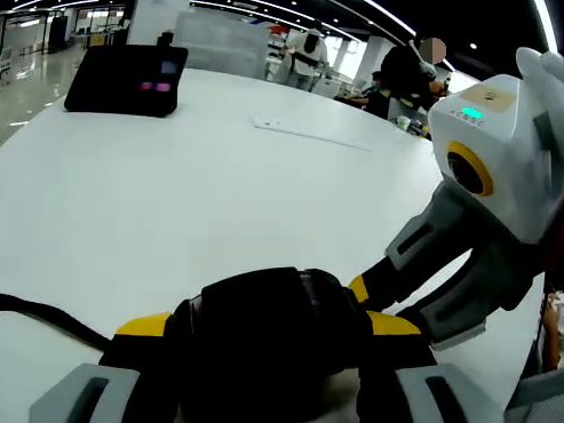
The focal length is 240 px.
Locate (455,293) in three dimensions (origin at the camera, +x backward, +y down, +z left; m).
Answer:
(-0.093, 0.041, -0.087)

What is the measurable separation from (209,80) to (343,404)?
851 millimetres

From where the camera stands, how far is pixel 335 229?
0.27 m

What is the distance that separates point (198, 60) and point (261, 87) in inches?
13.72

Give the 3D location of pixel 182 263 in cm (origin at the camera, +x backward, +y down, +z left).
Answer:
(-17.1, 4.0, 7.6)

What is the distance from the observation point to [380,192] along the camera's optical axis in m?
0.40

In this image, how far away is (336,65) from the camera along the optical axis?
5.47 meters

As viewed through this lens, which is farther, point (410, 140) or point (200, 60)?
point (410, 140)

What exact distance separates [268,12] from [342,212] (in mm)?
6909

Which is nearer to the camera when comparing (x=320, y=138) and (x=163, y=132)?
(x=163, y=132)

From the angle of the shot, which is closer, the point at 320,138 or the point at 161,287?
the point at 161,287

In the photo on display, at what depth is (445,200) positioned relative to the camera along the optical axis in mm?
120

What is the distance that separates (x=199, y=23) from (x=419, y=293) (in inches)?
46.23

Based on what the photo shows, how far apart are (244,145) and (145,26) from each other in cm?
481.7

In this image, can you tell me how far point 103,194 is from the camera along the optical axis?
0.19m

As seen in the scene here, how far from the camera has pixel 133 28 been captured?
110.11 inches

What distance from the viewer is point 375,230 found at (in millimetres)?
293

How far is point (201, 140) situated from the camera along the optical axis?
33.8 cm

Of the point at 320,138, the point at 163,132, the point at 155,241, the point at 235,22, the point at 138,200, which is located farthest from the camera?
the point at 235,22

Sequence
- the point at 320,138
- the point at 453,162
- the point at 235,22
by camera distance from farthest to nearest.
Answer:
the point at 235,22 → the point at 320,138 → the point at 453,162

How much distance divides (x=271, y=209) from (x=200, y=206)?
7.5 centimetres

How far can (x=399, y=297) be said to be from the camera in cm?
13.3

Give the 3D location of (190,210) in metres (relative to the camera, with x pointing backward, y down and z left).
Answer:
(-0.218, 0.000, 0.086)
